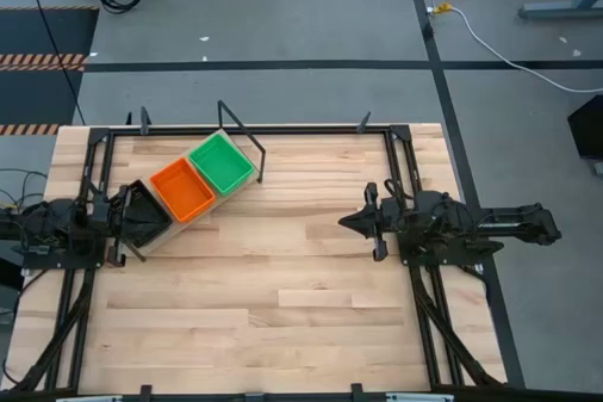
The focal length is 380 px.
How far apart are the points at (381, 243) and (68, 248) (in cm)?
72.4
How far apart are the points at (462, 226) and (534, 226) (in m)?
0.17
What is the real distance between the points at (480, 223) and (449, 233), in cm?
8.5
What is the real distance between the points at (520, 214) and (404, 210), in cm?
25.5
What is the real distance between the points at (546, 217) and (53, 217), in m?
1.11
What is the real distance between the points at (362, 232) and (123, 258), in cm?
55.4
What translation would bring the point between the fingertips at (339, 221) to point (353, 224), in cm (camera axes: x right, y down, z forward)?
2.9, 0.7, -1.7
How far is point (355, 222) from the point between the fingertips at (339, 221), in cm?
3.9
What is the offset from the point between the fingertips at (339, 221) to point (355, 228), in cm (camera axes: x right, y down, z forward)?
3.9, 1.7, -0.2
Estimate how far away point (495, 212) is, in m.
0.86
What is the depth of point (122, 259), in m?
0.85
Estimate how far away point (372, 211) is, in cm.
87.8
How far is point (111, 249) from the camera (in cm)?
79.9
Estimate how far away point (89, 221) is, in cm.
83.9
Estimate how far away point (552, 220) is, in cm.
89.0
